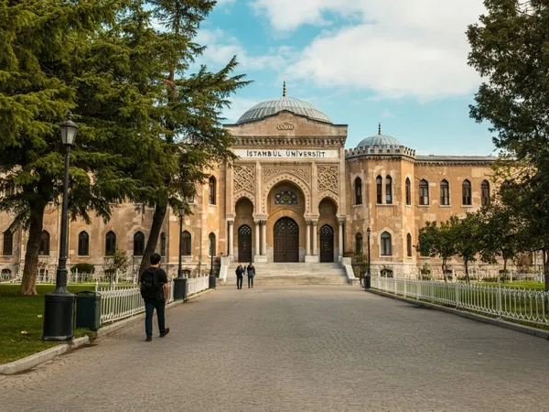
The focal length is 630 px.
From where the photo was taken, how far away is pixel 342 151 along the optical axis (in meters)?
45.0

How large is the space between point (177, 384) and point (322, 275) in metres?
33.5

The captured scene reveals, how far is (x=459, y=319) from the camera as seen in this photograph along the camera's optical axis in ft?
49.4

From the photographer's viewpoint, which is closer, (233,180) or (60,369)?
(60,369)

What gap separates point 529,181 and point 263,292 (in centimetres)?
1506

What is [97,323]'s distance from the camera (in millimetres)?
12043

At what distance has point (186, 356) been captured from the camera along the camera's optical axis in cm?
919

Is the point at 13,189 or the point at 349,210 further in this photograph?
the point at 349,210

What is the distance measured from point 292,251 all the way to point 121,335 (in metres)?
33.5

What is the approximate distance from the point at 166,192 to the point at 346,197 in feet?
86.9

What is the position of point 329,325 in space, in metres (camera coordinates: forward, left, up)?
(13.49, -1.20, -2.58)

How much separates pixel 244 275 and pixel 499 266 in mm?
18689

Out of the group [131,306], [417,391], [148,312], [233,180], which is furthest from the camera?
[233,180]

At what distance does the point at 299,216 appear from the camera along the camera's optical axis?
45.7 m

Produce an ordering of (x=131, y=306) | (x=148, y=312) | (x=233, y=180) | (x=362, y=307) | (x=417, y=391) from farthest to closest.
(x=233, y=180), (x=362, y=307), (x=131, y=306), (x=148, y=312), (x=417, y=391)

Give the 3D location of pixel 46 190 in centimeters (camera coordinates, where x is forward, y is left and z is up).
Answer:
(1936, 689, 46)

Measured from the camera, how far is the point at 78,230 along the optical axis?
44.7m

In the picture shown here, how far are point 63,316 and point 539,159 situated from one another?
364 inches

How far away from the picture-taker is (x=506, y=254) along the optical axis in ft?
67.3

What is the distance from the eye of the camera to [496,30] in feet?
63.4

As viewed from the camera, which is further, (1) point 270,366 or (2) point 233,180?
(2) point 233,180

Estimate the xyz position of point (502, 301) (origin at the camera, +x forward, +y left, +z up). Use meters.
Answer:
(15.64, -5.79, -2.43)

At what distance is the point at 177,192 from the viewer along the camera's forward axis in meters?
24.4
